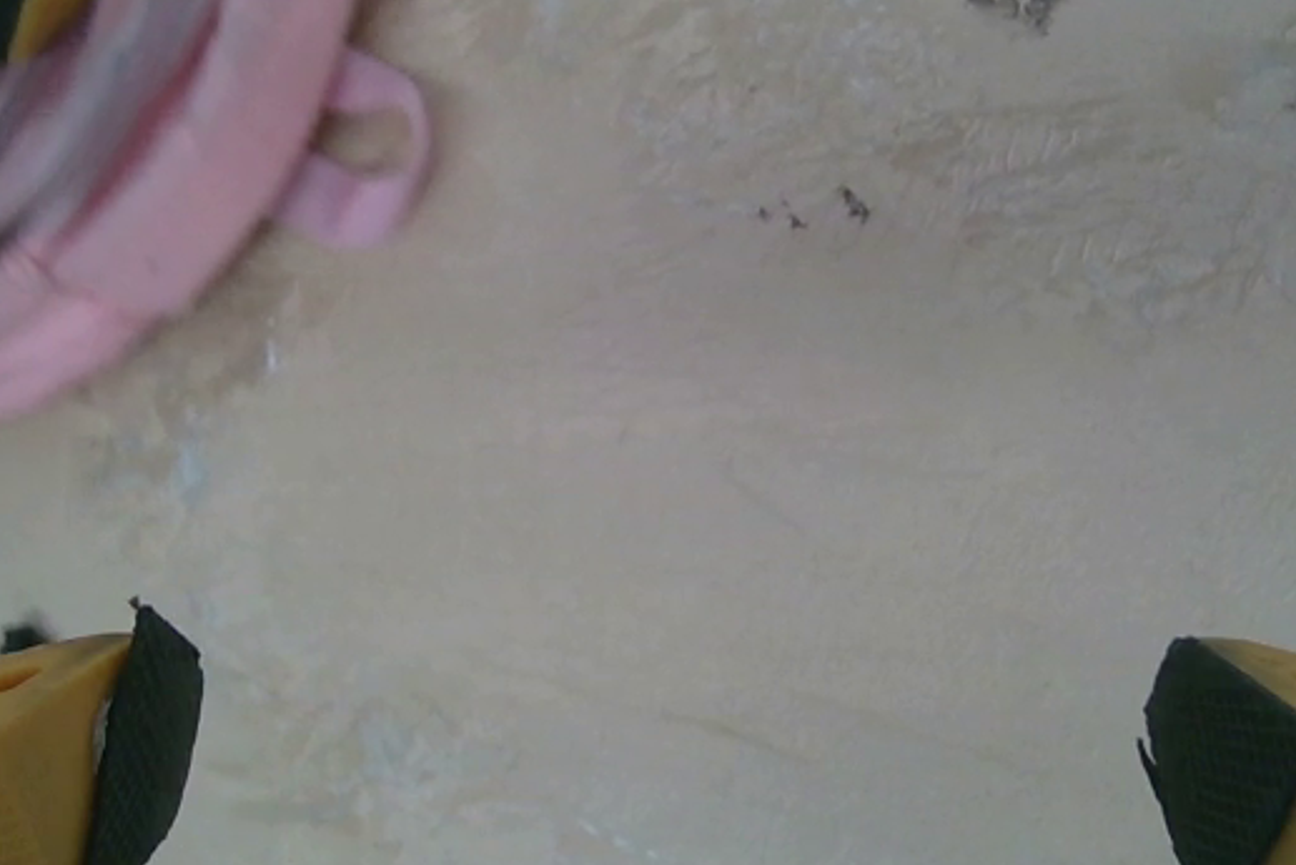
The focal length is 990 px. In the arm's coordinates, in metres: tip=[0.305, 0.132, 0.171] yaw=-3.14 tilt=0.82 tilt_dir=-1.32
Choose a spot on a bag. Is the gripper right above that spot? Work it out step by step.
Bag: at (53, 201)
Going straight down, the gripper lands at: (832, 664)
Offset right in the image ≈ -0.200 m
Offset up in the image ≈ 0.119 m
Image right, in the arm's axes = (cos(yaw), sin(yaw)) = (cos(-3.14), sin(-3.14)) = (-1.000, -0.002)
Image up, in the arm's axes = (-sin(yaw), cos(yaw)) = (0.002, -1.000)
Move = offset right · image right + offset up · image up = -0.200 · (-1.000, -0.002) + 0.119 · (0.002, -1.000) = (0.200, -0.119) m
New position = tip + move = (0.305, 0.132) + (0.200, -0.119) = (0.505, 0.013) m
Length of the move = √(0.200² + (-0.119)²) = 0.233 m
Lined up (within 0.02 m)? 0.233 ≥ 0.02, so no
